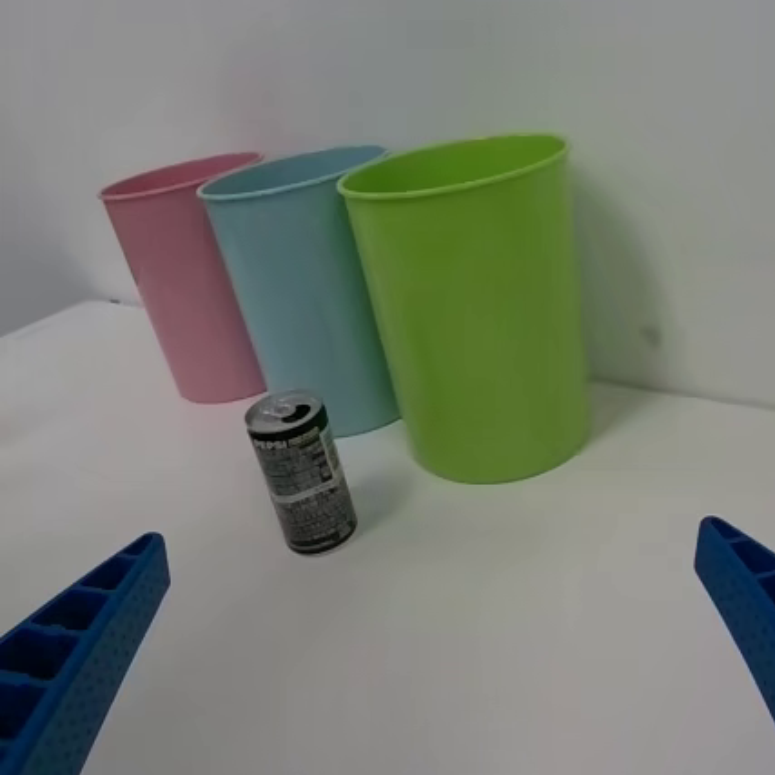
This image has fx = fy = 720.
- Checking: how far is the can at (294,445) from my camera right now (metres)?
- 0.447 metres
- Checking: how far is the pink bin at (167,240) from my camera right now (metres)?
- 0.657 metres
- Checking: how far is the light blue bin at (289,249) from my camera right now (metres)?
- 0.555 metres
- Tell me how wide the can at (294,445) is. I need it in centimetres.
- 4.6 centimetres
